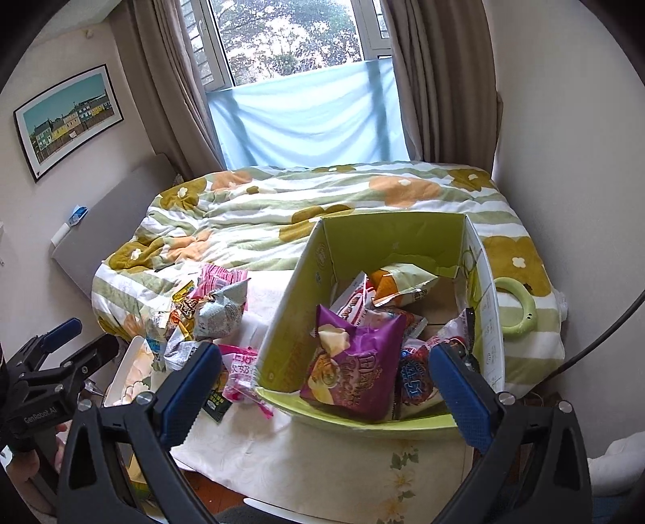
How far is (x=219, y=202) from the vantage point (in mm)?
1195

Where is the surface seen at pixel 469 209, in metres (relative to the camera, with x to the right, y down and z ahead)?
(0.551, -0.246, 0.797)

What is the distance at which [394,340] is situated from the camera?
26.7 centimetres

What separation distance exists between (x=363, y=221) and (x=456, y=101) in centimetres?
121.5

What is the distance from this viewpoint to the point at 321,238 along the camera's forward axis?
1.333ft

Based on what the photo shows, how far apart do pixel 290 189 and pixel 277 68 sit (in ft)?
2.770

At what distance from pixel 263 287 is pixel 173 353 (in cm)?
21.8

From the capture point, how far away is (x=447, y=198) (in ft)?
2.835

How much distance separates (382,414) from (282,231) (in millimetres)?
779

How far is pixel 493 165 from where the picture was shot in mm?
1131

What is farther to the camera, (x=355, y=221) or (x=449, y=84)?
(x=449, y=84)

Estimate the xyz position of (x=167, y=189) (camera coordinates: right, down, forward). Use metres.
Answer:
(-1.062, -0.581, 1.362)

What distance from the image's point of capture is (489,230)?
0.709m

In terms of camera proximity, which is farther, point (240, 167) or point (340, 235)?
point (240, 167)

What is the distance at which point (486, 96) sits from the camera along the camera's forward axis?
834 mm

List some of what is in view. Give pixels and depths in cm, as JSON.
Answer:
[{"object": "green cardboard box", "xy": [387, 238], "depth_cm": 40.9}]

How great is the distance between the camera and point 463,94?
89.8 cm

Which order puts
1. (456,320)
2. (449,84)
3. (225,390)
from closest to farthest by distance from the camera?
1. (456,320)
2. (225,390)
3. (449,84)
